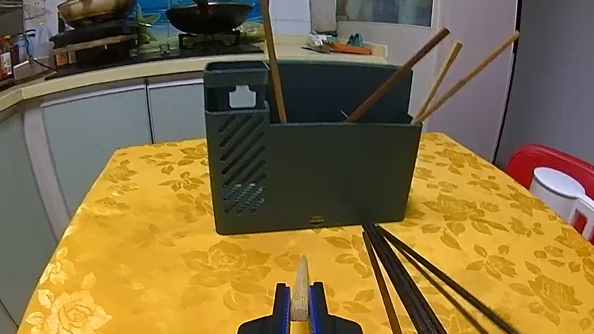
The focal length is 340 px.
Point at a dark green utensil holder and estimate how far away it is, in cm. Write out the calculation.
Pixel: (315, 171)
Opposite edges: (308, 61), (321, 226)
Size in the image = √((321 - 308)² + (226 - 61)²) = 166 px
Actual size ≈ 16.7 cm
Distance from the camera = focal length × actual size / size in the image = 340 × 16.7 / 166 = 34.2 cm
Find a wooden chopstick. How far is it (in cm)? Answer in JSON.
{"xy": [433, 42], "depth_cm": 24.1}
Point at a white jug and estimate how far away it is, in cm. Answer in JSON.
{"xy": [555, 188], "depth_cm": 53.2}
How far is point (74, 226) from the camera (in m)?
0.337
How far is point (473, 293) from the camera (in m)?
0.270
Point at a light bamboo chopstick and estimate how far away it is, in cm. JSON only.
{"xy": [460, 84], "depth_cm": 28.2}
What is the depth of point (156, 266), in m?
0.293
